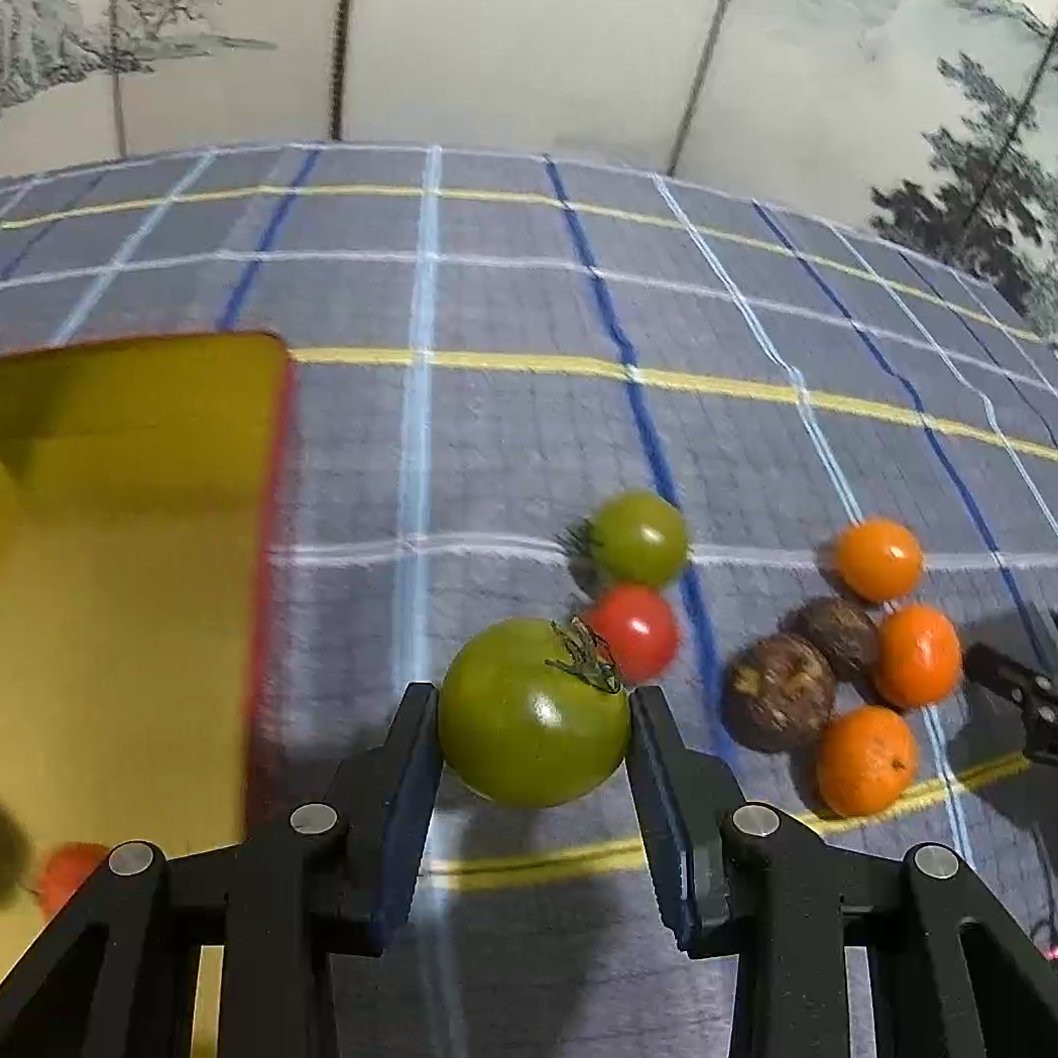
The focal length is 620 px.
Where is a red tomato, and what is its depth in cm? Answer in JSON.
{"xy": [631, 619], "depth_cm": 18.5}
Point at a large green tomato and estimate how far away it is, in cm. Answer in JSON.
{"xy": [531, 696], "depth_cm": 10.3}
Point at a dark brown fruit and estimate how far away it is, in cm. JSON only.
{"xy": [839, 628], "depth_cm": 20.2}
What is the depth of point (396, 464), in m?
0.24
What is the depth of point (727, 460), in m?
0.28
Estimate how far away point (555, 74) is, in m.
0.67
